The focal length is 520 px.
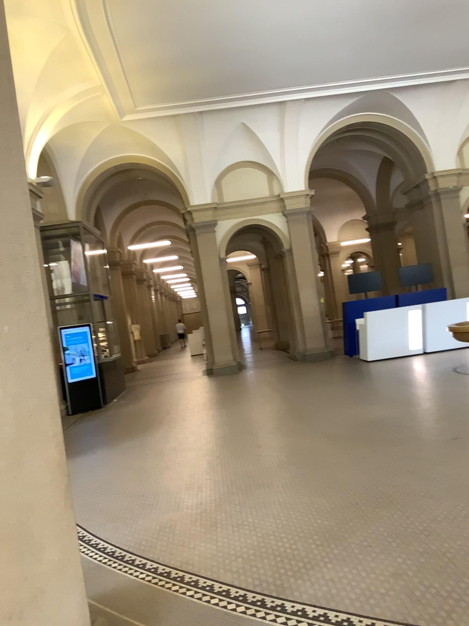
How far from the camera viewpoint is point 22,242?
2.09 meters

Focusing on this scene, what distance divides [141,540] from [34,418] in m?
2.08

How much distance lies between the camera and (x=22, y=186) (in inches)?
84.4

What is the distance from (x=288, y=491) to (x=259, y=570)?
47.6 inches

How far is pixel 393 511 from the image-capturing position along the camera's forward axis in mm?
3607

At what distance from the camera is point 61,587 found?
2.06 meters

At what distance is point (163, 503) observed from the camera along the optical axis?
14.4ft

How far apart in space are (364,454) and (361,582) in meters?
2.11

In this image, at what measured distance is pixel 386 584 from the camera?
2.73 m

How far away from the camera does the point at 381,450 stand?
489 cm

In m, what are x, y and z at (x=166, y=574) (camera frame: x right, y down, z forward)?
(-0.42, 1.61, 3.19)

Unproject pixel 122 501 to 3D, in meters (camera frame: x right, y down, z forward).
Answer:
(-1.00, 1.68, 4.61)

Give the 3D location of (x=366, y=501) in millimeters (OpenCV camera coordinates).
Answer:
(963, 1397, 3836)

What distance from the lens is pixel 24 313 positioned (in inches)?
81.0

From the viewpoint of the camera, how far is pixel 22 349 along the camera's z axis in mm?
2031
